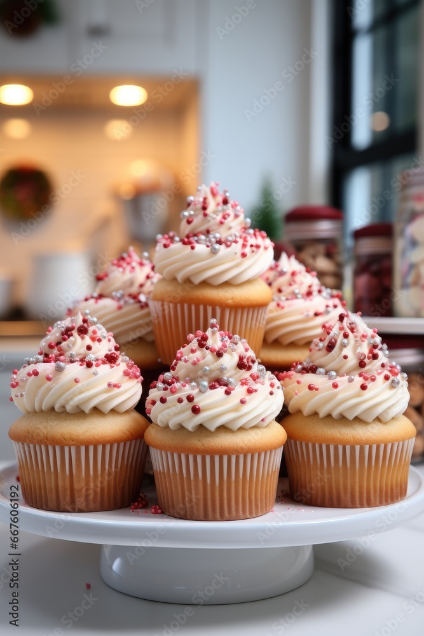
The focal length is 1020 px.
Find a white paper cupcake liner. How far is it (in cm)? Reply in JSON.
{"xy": [216, 484], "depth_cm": 51.0}
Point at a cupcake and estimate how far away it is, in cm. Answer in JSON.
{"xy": [77, 421], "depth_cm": 52.2}
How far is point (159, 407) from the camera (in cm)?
51.0
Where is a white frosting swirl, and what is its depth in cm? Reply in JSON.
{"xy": [214, 387], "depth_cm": 50.8}
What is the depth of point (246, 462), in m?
0.51
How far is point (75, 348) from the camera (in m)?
0.53
